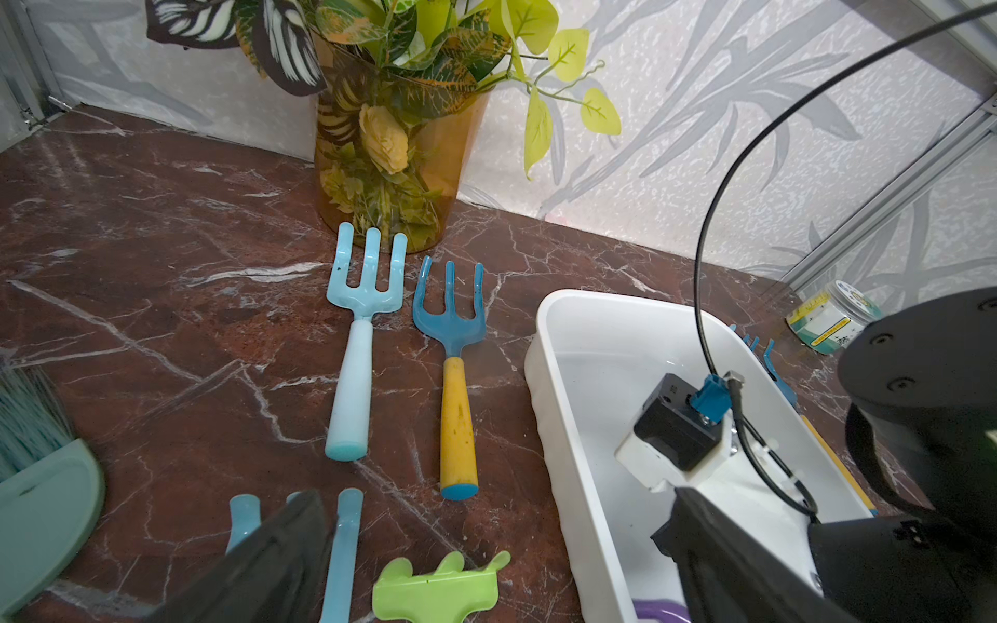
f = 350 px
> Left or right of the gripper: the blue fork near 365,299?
left
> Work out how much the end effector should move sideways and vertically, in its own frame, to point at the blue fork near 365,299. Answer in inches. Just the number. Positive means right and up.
[-4.6, -1.8]
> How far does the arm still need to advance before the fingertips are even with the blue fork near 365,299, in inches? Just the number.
8.6
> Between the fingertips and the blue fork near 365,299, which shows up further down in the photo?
the fingertips
